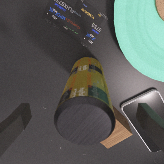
What vertical jog, in the gripper frame, puts the fingertips in line with the block?

Should be 9.4 centimeters down.

Q: lateral offset of the block from the end effector's fingertips.

It comes to 6.4 centimeters to the right.

